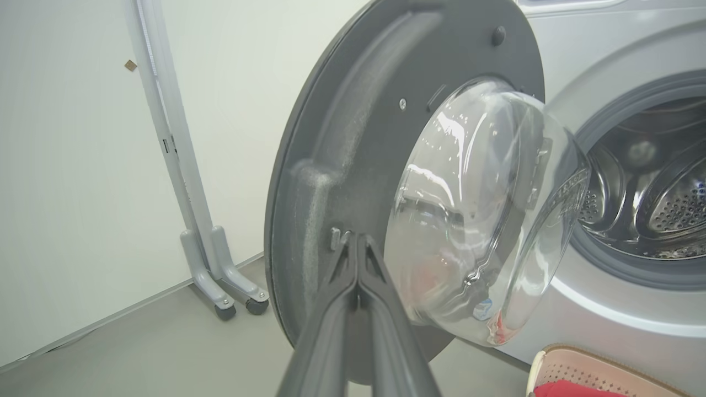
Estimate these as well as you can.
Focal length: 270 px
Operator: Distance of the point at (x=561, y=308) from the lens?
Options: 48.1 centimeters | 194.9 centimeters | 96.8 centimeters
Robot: 48.1 centimeters
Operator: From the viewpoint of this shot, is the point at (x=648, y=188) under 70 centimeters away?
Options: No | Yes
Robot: Yes
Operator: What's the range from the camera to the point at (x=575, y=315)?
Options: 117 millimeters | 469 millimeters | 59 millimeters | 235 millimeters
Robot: 469 millimeters
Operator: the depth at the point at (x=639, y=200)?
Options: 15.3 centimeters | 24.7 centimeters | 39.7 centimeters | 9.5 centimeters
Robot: 39.7 centimeters
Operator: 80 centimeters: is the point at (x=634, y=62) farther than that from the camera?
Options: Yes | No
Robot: No
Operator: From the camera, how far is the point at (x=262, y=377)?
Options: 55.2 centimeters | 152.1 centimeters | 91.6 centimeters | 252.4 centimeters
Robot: 55.2 centimeters
